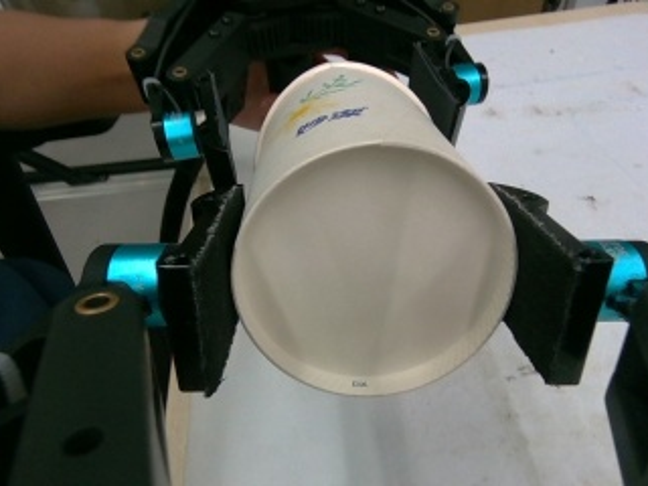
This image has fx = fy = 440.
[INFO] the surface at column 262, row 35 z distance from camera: 18.3 cm.
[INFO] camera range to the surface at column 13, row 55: 29.7 cm.
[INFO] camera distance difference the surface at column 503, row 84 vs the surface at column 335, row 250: 33.3 cm.
